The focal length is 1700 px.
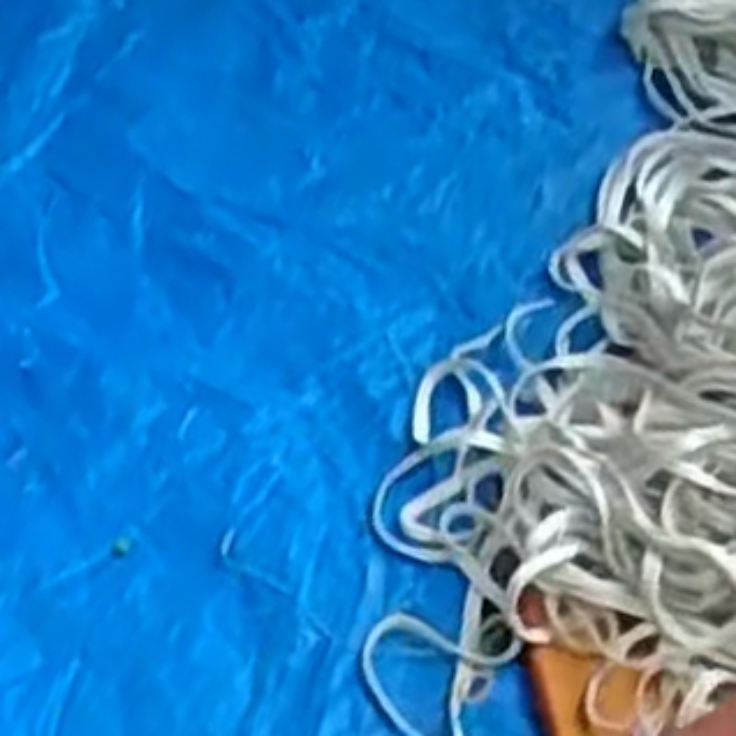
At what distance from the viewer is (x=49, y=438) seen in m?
0.911

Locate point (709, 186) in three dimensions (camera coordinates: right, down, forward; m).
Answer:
(0.193, -0.104, 0.983)

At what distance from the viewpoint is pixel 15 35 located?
1095 mm

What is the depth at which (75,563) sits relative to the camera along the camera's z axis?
86.8 centimetres

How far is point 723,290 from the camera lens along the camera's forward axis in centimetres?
89.8

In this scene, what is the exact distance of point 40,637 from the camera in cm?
84.3

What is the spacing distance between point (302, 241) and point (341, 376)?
102 millimetres

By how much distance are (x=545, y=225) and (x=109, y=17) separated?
1.078ft

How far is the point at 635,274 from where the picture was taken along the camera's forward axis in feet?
3.064

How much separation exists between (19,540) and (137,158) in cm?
27.5

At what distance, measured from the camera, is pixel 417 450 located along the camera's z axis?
892mm

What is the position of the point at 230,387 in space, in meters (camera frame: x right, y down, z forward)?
(-0.075, 0.011, 0.928)

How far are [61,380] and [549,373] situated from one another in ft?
0.871

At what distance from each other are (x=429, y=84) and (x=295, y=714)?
0.419m

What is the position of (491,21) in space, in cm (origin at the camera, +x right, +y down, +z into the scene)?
(7.8, -21.9, 108.1)

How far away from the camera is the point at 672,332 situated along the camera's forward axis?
0.898 m

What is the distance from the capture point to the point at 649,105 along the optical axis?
1.043 m
